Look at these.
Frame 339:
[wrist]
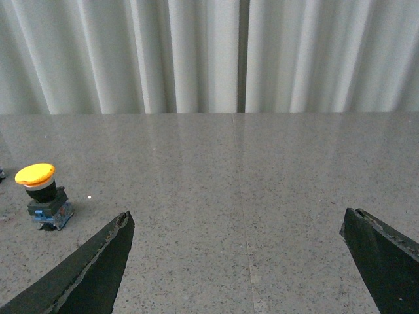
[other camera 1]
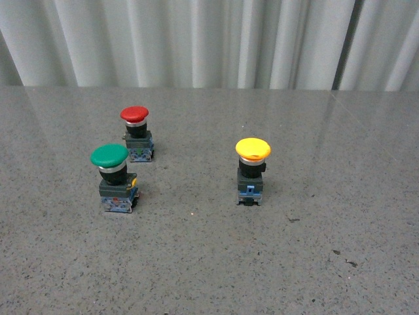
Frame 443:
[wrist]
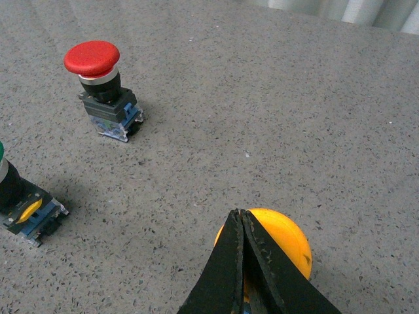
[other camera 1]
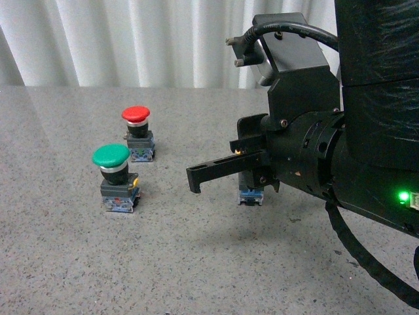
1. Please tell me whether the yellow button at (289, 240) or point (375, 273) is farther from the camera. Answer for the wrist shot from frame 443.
Point (375, 273).
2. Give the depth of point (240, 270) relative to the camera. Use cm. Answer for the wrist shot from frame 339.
~26.7 cm.
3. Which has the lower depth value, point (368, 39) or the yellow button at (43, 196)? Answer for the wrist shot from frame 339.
The yellow button at (43, 196).
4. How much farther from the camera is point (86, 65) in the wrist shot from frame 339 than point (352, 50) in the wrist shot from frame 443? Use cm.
32.2 cm.
